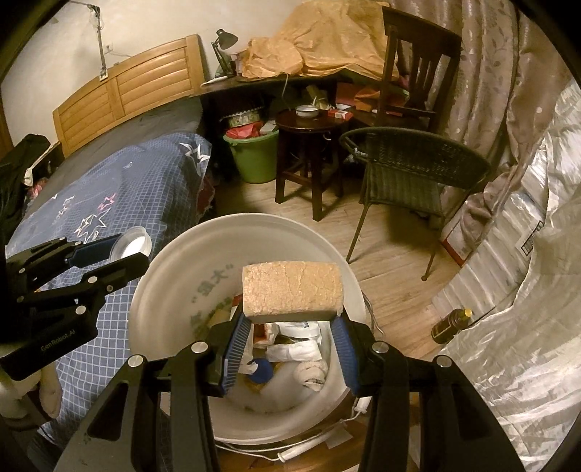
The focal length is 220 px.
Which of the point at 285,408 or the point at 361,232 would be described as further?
the point at 361,232

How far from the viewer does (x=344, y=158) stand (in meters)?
1.053

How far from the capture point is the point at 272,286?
0.106 metres

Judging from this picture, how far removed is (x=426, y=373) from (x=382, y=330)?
2.400 ft

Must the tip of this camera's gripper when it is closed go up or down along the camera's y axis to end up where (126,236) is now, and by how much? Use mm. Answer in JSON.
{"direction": "up", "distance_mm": 46}

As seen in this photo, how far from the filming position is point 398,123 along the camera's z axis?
82.8 cm

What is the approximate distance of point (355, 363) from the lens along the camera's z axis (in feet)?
0.247

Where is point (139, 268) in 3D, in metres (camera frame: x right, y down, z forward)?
(-0.111, 0.015, 0.137)

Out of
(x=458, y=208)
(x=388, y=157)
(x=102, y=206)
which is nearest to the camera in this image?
(x=102, y=206)

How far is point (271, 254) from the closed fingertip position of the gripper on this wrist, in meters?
0.186

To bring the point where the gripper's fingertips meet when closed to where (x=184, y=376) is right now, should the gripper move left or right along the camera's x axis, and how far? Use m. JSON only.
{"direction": "left", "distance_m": 0.039}

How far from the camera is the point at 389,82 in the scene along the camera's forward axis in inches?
24.73

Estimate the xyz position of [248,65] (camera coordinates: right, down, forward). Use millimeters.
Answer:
(-253, -1100, 996)

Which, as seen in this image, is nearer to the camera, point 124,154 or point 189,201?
point 189,201

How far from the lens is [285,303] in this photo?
0.102 meters

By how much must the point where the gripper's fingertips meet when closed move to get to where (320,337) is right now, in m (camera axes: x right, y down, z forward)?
(0.041, 0.090, 0.167)

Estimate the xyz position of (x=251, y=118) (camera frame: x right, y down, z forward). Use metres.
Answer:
(-0.203, -0.676, 1.017)

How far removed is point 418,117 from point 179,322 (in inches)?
50.73

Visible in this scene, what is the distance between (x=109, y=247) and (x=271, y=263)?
150 millimetres

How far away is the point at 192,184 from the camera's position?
547 millimetres

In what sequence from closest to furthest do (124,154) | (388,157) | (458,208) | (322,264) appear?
(322,264) < (388,157) < (124,154) < (458,208)

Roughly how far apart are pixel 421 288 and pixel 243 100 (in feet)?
4.097

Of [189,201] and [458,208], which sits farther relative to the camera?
[458,208]

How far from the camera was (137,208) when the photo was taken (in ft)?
1.181

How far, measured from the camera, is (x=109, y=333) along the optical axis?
198mm

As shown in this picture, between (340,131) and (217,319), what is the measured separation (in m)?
0.797

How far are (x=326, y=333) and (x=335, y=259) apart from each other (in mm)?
123
